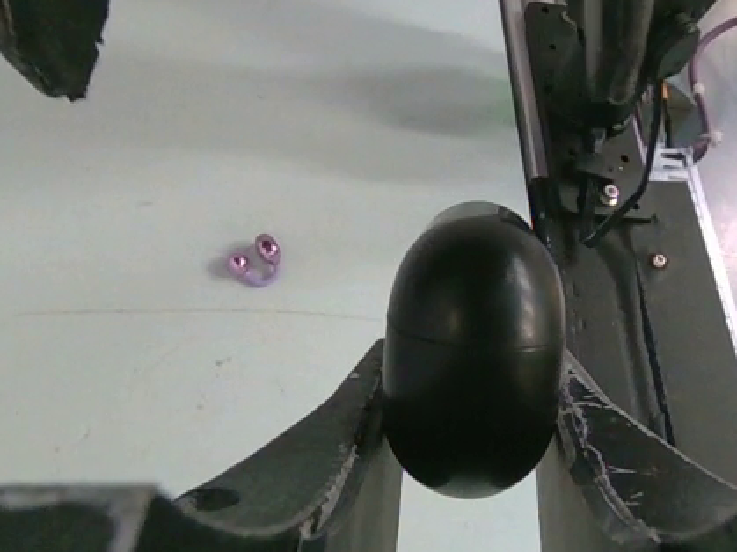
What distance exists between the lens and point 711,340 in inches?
17.76

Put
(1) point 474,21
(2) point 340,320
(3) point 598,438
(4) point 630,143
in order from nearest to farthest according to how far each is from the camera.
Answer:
(3) point 598,438
(2) point 340,320
(4) point 630,143
(1) point 474,21

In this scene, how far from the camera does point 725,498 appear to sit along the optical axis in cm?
7.2

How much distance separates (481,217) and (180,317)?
1.099ft

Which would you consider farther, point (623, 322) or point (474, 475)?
point (623, 322)

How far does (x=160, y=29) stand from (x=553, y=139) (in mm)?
268

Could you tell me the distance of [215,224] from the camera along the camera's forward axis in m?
0.447

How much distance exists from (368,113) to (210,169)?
0.111 meters

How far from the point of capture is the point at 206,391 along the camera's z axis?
1.308 feet

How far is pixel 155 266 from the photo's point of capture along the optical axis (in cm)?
42.8

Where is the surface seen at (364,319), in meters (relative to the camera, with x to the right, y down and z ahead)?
(0.000, 0.024, 0.431)

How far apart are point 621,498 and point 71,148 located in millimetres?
440

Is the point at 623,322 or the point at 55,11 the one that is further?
the point at 623,322

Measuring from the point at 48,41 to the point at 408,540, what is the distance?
12.56 inches

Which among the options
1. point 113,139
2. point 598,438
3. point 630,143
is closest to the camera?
point 598,438

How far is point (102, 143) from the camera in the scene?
46.2 cm

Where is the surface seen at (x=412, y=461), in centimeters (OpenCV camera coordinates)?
(0.6, 2.4, 10.0)

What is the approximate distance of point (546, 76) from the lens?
1.751ft

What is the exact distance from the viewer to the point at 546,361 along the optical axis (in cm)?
9.4

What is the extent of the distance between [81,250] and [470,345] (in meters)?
0.374

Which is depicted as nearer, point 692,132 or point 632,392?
point 632,392

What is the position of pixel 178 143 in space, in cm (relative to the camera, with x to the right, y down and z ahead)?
(-11.0, -7.9, 47.0)

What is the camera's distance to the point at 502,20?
1.876ft
